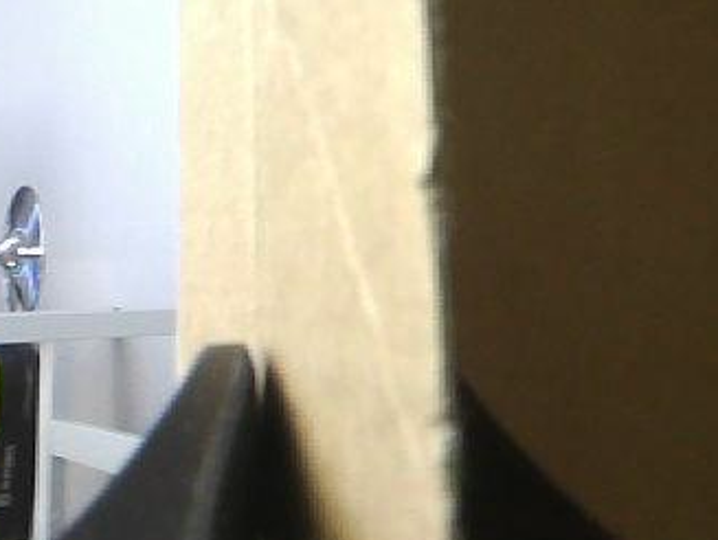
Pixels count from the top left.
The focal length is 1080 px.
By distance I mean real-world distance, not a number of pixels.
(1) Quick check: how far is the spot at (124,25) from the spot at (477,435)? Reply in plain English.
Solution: The direct distance between the spot at (124,25) and the spot at (477,435) works out to 8.1 feet.
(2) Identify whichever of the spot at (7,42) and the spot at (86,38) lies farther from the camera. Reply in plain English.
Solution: Of the spot at (7,42) and the spot at (86,38), the one with the larger depth is the spot at (7,42).
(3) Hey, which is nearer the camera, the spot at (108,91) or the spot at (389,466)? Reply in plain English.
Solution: Comparing the spot at (108,91) and the spot at (389,466), the smaller distance from the camera belongs to the spot at (389,466).
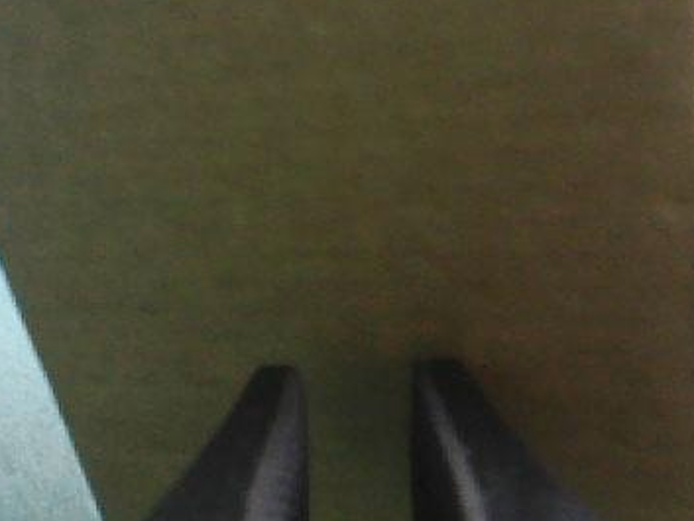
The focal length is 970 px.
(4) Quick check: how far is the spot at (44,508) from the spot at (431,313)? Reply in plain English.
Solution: The direct distance between the spot at (44,508) and the spot at (431,313) works out to 1.1 feet.
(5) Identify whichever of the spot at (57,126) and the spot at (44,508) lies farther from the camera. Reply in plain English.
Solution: Of the spot at (57,126) and the spot at (44,508), the one with the larger depth is the spot at (44,508).
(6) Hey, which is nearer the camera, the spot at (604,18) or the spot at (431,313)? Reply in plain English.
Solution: Comparing the spot at (604,18) and the spot at (431,313), the smaller distance from the camera belongs to the spot at (604,18).
